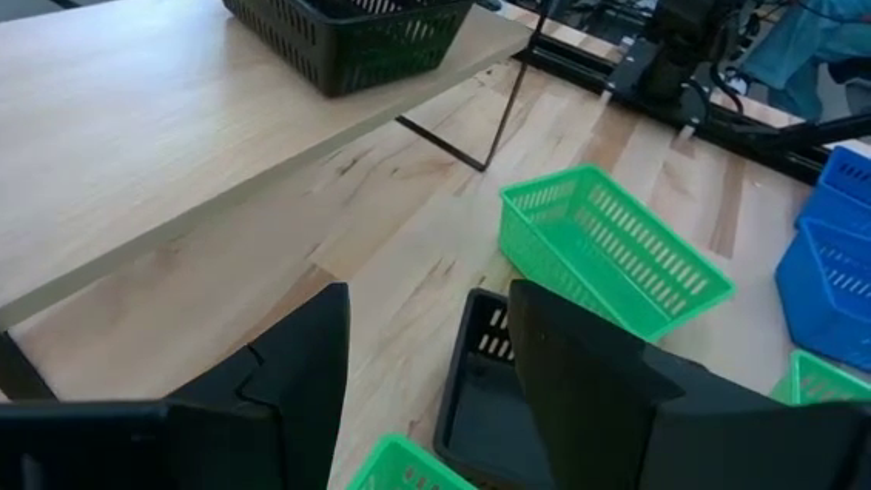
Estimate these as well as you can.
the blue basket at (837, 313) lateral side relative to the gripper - Right.
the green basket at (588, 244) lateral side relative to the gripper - Right.
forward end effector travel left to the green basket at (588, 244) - 32.1 centimeters.
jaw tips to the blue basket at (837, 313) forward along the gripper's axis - 22.6 centimeters.
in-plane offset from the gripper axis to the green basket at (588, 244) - Right 17.5 centimeters, down 12.1 centimeters.
